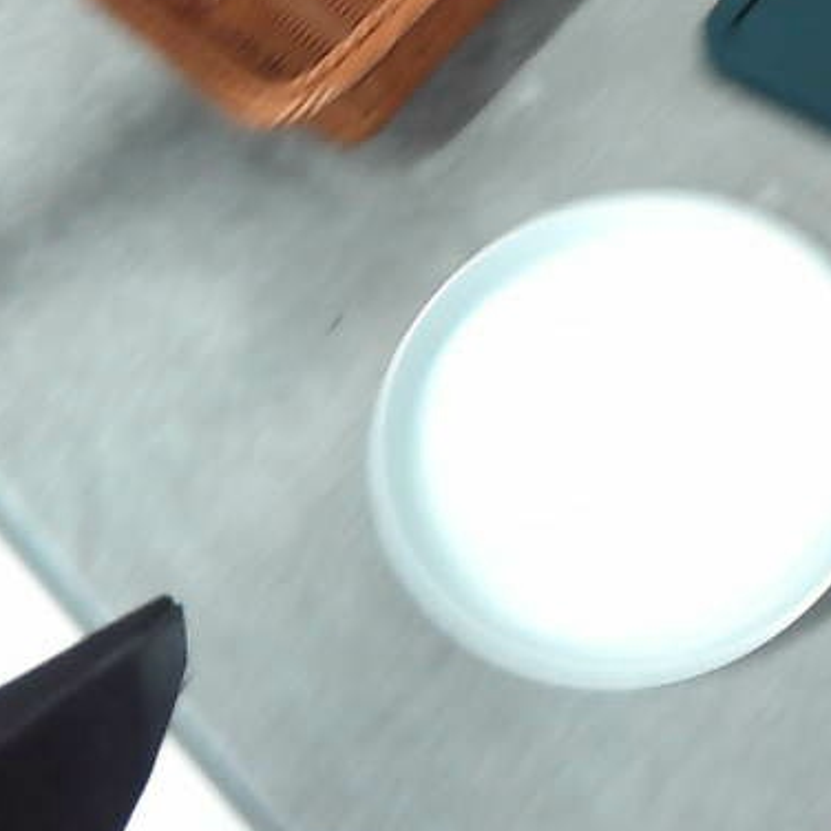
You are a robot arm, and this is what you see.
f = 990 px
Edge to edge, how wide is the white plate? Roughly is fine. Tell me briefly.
Approximately 19 centimeters.
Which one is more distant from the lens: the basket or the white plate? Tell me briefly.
Looks like the basket.
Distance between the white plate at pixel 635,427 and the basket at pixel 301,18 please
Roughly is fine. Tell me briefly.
About 28 centimeters, straight-line.
